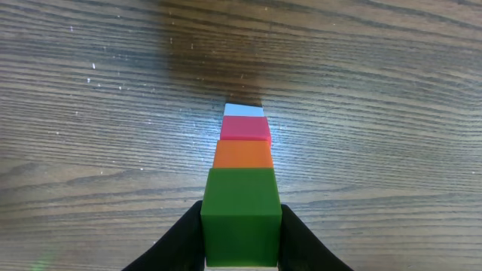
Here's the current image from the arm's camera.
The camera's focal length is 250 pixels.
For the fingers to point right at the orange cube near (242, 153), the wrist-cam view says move up.
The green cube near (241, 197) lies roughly 21 millimeters from the fingertips.
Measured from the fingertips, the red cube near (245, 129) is 44 millimeters away.
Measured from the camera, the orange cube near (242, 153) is 105 millimeters away.
